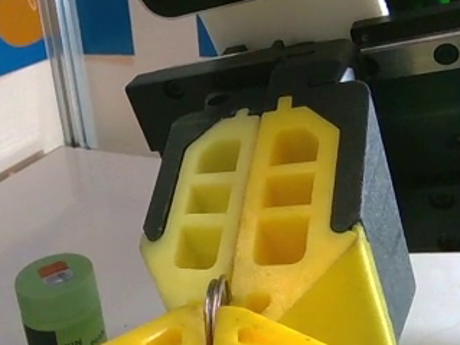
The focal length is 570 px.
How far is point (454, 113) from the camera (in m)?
0.14
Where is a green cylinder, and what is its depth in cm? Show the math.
Pixel: (55, 287)
Edges: (22, 319), (100, 301)
Span in the image = sqrt((100 - 22)^2 + (319 - 301)^2) = 80 px
Real span ≈ 4.8 cm
Distance = focal length * real span / span in the image = 570 * 4.8 / 80 = 34.2 cm
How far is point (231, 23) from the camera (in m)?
0.17
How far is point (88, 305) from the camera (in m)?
0.35
